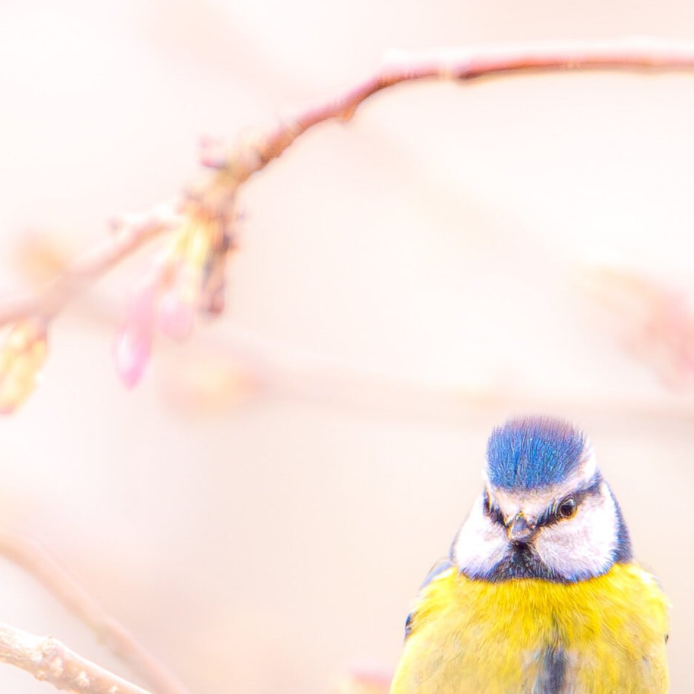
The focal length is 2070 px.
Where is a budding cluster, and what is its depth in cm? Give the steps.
Pixel: (181, 278)
Opposite edges: (123, 383), (235, 180)
Size in pixels = sqrt((235 - 123)**2 + (383 - 180)**2) = 232 px
Actual size ~ 4.6 cm
Distance = focal length * actual size / size in pixels = 2070 * 4.6 / 232 = 41.0 cm
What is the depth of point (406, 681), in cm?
53.9
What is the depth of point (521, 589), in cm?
55.3
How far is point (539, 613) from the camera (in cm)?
54.9
